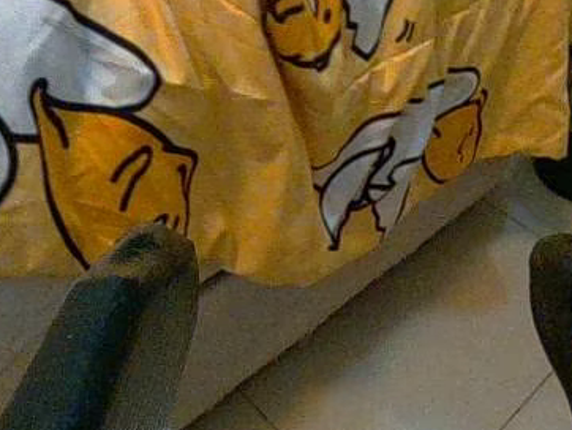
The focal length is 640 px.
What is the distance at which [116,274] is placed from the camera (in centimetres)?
8.3

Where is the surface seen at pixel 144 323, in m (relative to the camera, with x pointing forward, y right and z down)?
(0.076, -0.016, 0.013)

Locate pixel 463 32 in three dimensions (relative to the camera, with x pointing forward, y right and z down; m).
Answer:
(0.692, 0.195, -0.200)

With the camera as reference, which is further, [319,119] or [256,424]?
[256,424]

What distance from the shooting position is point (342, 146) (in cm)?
62.1

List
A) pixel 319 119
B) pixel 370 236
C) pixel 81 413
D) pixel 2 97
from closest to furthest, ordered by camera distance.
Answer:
pixel 81 413, pixel 2 97, pixel 319 119, pixel 370 236

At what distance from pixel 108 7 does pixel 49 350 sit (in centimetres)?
41.1

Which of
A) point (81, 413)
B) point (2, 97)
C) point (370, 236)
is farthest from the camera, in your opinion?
point (370, 236)

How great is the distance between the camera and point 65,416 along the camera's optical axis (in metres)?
0.062

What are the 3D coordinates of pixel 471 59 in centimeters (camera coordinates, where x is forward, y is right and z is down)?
(72.5, 21.3, -17.8)

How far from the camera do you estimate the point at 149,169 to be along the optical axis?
48.2cm

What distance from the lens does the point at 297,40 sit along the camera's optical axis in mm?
492

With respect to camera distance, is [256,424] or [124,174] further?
[256,424]

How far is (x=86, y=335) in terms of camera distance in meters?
0.070

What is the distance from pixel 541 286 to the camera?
0.339 feet

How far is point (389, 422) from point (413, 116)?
0.429 metres

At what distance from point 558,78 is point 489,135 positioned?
112mm

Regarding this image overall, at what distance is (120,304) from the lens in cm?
7.5

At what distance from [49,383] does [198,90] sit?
0.431 metres

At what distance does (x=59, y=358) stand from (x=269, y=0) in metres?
0.437

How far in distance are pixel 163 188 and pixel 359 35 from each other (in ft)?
0.755

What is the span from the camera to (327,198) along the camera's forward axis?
2.119ft

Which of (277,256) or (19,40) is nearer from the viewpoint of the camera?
(19,40)
